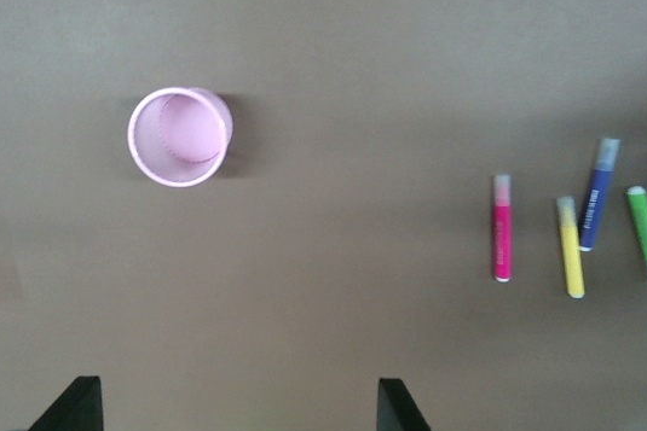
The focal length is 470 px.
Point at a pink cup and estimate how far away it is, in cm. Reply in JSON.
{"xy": [182, 126], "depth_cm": 51.4}
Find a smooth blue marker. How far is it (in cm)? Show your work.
Pixel: (608, 146)
Opposite edges: (582, 250), (611, 139)
Apparent size = √((611 - 582)² + (250 - 139)²) = 115 px
Real size ≈ 12.9 cm
Distance from the camera = focal length × real size / apparent size = 470 × 12.9 / 115 = 52.7 cm
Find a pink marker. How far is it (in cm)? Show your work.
Pixel: (501, 180)
Opposite edges: (502, 175), (502, 281)
Apparent size = 281 - 175 = 106 px
Real size ≈ 12.9 cm
Distance from the camera = focal length × real size / apparent size = 470 × 12.9 / 106 = 57.2 cm
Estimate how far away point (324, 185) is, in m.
0.538
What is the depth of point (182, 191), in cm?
54.2
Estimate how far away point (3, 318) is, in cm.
59.7
